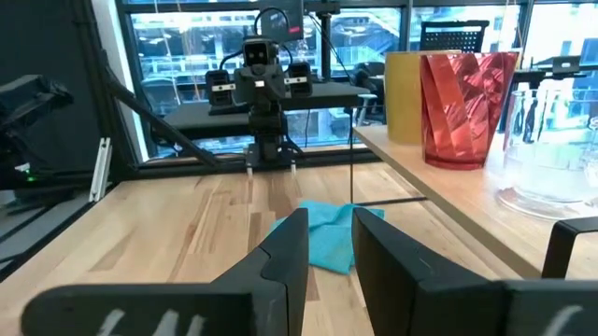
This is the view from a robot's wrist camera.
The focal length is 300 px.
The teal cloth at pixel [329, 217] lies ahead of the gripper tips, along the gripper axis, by 32.1cm.
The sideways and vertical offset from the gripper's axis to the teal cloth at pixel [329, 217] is 2.7cm right and 18.2cm down.
